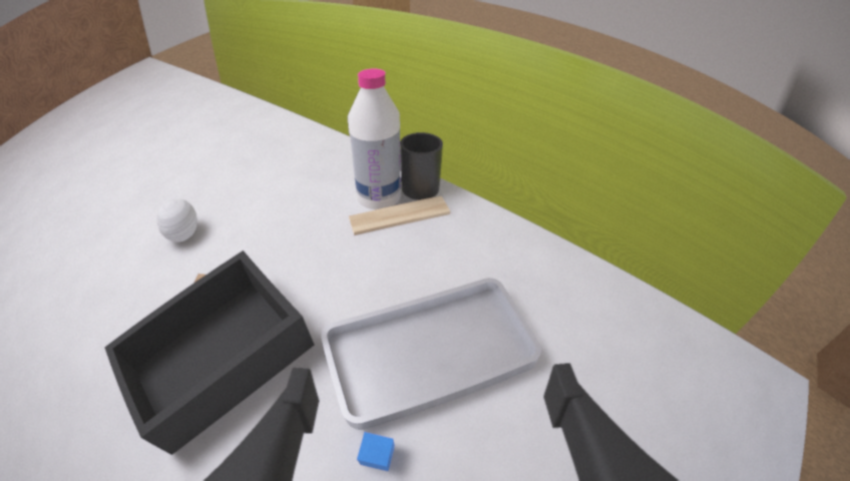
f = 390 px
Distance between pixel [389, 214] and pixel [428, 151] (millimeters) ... 104
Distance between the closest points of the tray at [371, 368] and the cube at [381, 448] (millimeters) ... 9
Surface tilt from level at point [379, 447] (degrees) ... 0
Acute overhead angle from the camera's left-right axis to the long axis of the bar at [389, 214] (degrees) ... 19
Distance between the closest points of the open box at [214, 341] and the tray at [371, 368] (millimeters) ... 10
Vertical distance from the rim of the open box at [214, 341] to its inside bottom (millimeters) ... 43
